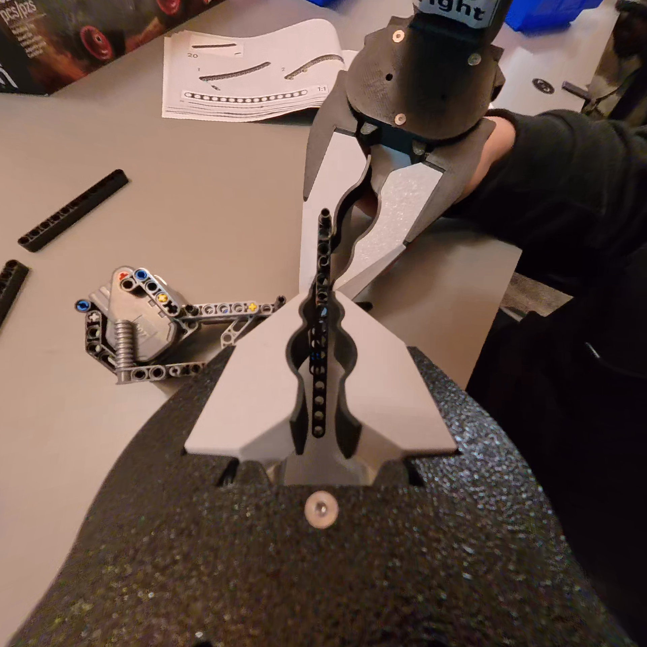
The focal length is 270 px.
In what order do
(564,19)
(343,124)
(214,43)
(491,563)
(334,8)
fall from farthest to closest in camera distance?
(564,19), (334,8), (214,43), (343,124), (491,563)

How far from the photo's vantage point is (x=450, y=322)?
0.223 m

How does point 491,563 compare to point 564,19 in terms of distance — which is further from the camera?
point 564,19

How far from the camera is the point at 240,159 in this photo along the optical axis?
248 mm

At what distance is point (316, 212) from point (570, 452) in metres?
0.224

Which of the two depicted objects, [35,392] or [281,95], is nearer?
[35,392]

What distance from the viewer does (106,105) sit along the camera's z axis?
0.243m

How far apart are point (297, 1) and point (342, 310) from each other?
0.492 m

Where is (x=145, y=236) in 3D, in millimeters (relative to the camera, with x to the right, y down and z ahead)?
(-134, -66, 204)

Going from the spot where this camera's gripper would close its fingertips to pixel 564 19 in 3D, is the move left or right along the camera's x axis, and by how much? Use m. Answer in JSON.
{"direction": "right", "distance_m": 0.431}

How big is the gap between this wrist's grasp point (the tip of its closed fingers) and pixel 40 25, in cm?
31.3

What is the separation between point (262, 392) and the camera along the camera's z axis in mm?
79

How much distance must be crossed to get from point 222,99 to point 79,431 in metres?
0.310

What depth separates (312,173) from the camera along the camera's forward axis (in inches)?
6.06

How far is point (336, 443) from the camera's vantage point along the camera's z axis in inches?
6.90

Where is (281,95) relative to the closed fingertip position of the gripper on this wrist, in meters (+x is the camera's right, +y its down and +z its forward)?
(-0.042, -0.214, 0.119)

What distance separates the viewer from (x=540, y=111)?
1.207 feet

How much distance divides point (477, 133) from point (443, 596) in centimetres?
18.0

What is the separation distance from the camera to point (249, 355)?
0.302 ft

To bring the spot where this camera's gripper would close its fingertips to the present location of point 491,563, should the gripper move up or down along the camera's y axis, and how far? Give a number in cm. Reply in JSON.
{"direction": "down", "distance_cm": 5.3}

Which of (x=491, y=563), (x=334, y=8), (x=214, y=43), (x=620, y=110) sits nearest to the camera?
(x=491, y=563)

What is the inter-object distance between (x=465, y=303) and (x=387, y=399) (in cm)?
19.1

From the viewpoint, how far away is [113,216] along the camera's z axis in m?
0.206

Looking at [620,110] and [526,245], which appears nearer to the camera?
[526,245]

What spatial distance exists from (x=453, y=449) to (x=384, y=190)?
0.131 meters

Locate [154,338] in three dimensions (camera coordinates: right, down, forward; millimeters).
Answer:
(-91, 8, 146)

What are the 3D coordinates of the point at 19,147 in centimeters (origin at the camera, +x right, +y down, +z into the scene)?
(-23.8, -13.8, 21.2)
